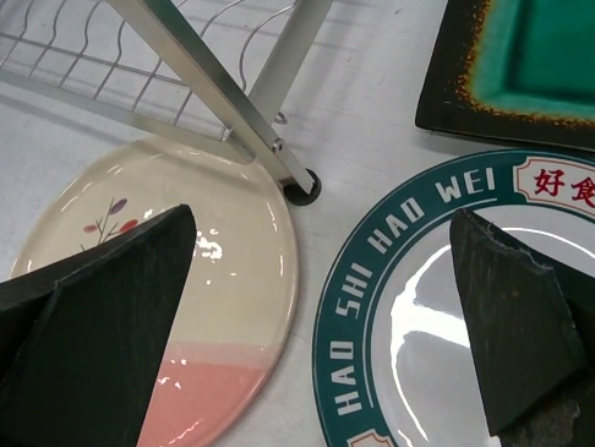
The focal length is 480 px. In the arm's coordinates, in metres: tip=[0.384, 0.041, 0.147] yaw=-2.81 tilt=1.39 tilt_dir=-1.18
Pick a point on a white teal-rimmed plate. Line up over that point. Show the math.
White teal-rimmed plate: pixel (392, 358)
Spot straight below the gripper: (392, 303)
Gap right in the picture ~ -0.001 m
Gap up in the picture ~ -0.027 m
Picture right, in the arm's axes = (cos(yaw), sin(yaw)) = (cos(-2.81), sin(-2.81)) = (-0.946, -0.326)
Picture up, in the arm's axes = (-sin(yaw), cos(yaw)) = (0.326, -0.946)
Move = gap right * picture right + gap up * picture up = -0.001 * (-0.946, -0.326) + (-0.027) * (0.326, -0.946) = (-0.008, 0.026) m
New position = tip + move = (0.384, 0.041) + (-0.008, 0.026) = (0.376, 0.067) m
Distance to move = sqrt((-0.008)**2 + 0.026**2) = 0.027 m
Lined up before the move (within 0.02 m)? 0.027 >= 0.02, so no
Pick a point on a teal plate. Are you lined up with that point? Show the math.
Teal plate: pixel (584, 37)
Spot straight below the gripper: (392, 303)
Gap right in the picture ~ 0.124 m
Gap up in the picture ~ 0.147 m
Picture right, in the arm's axes = (cos(yaw), sin(yaw)) = (cos(-2.81), sin(-2.81)) = (-0.946, -0.326)
Picture up, in the arm's axes = (-sin(yaw), cos(yaw)) = (0.326, -0.946)
Move = gap right * picture right + gap up * picture up = 0.124 * (-0.946, -0.326) + 0.147 * (0.326, -0.946) = (-0.069, -0.179) m
New position = tip + move = (0.384, 0.041) + (-0.069, -0.179) = (0.315, -0.138) m
Distance to move = sqrt((-0.069)**2 + (-0.179)**2) = 0.192 m
Lined up (within 0.02 m)? 0.192 >= 0.02, so no
